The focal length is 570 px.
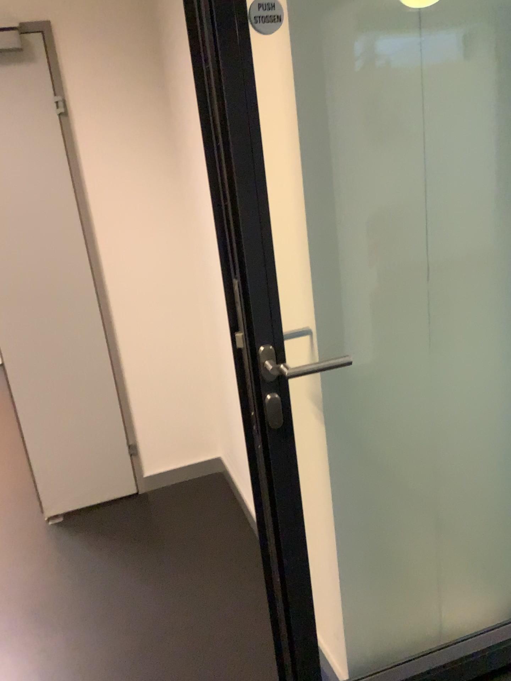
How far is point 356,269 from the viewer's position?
1223 millimetres

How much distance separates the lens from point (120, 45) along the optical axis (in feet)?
7.36

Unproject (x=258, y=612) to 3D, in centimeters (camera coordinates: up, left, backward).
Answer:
(-92, -1, -188)

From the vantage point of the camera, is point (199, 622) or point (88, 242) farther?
point (88, 242)

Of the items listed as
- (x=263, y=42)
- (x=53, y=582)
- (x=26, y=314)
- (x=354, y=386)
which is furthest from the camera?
(x=26, y=314)

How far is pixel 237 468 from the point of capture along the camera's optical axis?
8.82ft

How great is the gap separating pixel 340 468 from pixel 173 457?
1597 mm

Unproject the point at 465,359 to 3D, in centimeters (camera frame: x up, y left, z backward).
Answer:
(-6, -51, -137)

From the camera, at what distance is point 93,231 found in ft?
7.81

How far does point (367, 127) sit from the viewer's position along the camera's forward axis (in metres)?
1.16

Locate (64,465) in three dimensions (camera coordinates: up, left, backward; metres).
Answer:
(-0.60, 0.86, -2.57)

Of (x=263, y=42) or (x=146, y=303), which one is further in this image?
(x=146, y=303)

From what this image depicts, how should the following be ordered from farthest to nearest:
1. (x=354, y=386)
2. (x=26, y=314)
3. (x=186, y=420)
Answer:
(x=186, y=420) → (x=26, y=314) → (x=354, y=386)

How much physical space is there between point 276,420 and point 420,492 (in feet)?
1.79

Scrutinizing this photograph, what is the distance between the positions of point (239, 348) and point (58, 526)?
1887 mm

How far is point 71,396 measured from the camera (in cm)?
251

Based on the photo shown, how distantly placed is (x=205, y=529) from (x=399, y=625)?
1.06 metres

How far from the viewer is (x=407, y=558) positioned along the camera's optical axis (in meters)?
1.47

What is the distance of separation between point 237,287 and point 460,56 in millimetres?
681

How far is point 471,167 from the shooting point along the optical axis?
1.25 meters

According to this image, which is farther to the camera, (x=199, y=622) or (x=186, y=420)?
(x=186, y=420)

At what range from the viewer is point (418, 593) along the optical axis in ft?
4.95

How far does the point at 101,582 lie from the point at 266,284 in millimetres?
1620
